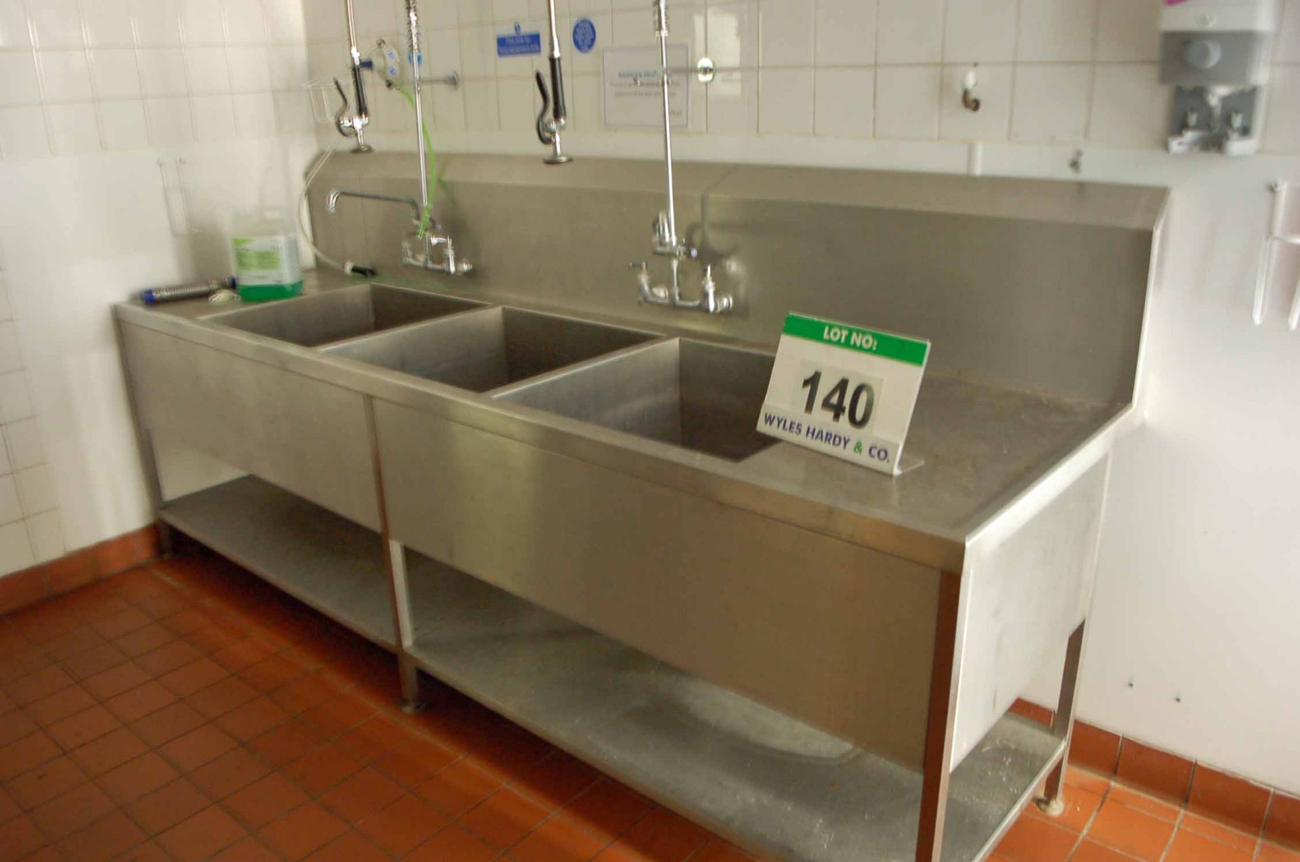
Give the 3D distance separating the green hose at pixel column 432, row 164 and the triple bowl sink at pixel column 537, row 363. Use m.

That's roughly 0.80 m.

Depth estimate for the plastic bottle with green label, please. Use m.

Roughly 4.52 m.

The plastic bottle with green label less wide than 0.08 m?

No

